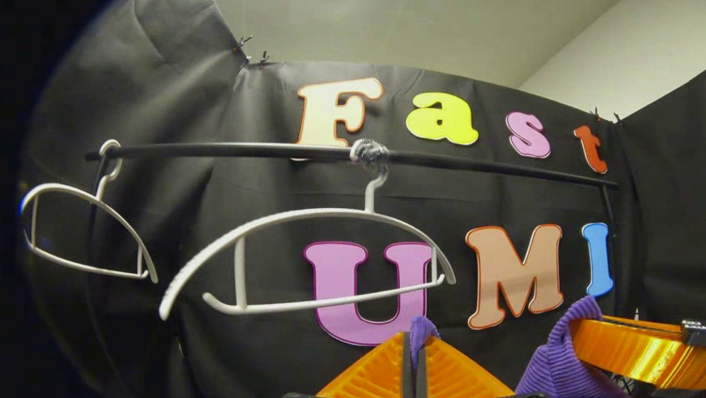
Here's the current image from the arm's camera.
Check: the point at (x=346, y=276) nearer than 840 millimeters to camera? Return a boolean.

True

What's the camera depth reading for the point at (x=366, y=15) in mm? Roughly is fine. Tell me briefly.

From the viewpoint of this photo, the point at (x=366, y=15) is 1406 millimeters away.

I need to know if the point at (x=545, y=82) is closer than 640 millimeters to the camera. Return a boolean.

False

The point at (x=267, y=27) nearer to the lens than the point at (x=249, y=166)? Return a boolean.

False

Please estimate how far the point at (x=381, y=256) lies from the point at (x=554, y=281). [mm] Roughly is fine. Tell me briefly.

The distance separating the point at (x=381, y=256) and the point at (x=554, y=281) is roughly 466 millimeters.

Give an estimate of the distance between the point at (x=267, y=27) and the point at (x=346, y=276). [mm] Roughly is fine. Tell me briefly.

The estimated distance from the point at (x=346, y=276) to the point at (x=267, y=27) is 1998 millimeters.

